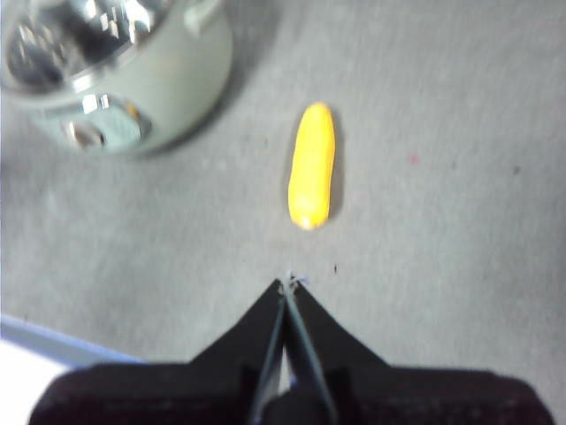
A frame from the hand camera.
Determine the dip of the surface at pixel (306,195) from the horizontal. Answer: about 7 degrees
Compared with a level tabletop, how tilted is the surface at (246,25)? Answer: about 0 degrees
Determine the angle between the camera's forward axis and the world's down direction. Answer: about 26 degrees
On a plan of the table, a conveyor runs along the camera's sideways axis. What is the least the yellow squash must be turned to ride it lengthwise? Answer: about 83 degrees
